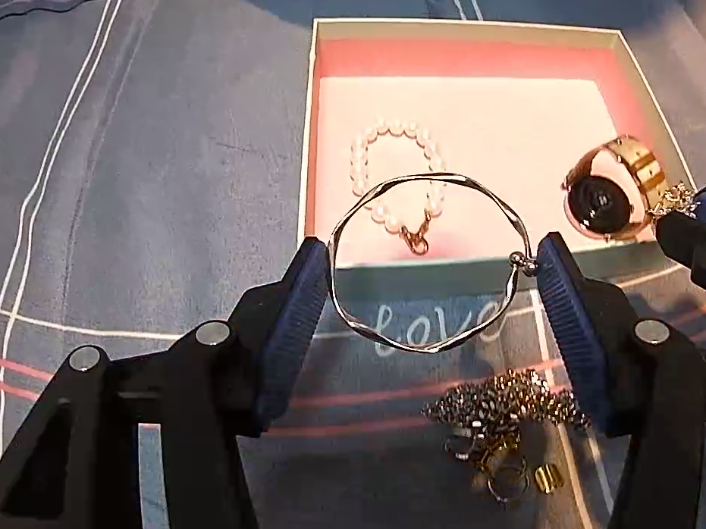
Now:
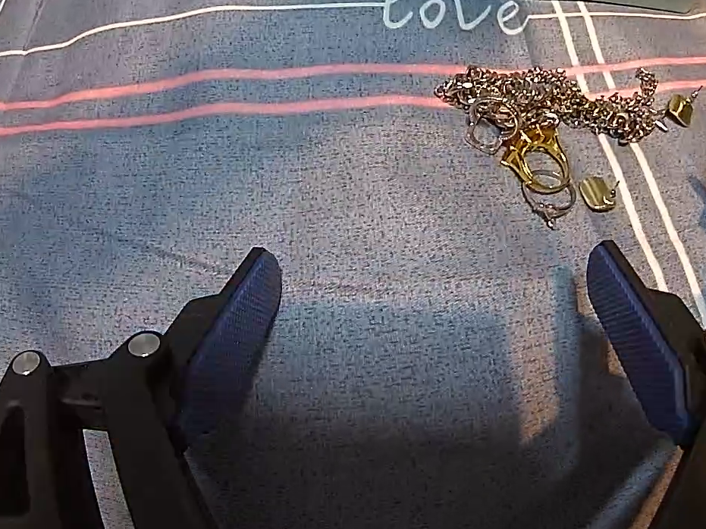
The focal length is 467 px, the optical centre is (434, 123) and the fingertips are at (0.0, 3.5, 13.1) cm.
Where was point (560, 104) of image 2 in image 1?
[526, 404]
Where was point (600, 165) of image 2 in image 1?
[556, 457]
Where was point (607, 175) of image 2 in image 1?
[561, 465]
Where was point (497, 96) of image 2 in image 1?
[472, 410]
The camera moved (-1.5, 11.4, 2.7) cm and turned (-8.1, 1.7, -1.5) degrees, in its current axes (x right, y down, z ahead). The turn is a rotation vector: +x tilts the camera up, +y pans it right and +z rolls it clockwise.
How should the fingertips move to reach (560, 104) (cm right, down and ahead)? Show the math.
In image 1: (526, 404)
Lens distortion: too large to triangulate
Depth ≈ 17.9 cm
Right of the camera = (x - centre x) · depth / focal length = (560 - 434) · 17.9 / 467 = 4.8 cm
Down from the camera = (y - centre y) · depth / focal length = (104 - 123) · 17.9 / 467 = -0.7 cm
From the fingertips = (right, down, depth) - fingertips = (4.8, -0.7, 17.9) - (0.0, 3.5, 13.1) = (4.8, -4.2, 4.8) cm
Between the fingers? no
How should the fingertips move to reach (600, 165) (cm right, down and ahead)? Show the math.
In image 1: (556, 457)
Lens distortion: too large to triangulate
Depth ≈ 16.7 cm
Right of the camera ≈ 6.2 cm
Down from the camera ≈ 1.6 cm
From the fingertips = (right, down, depth) - fingertips = (6.2, 1.6, 16.7) - (0.0, 3.5, 13.1) = (6.2, -1.9, 3.6) cm
Between the fingers? no
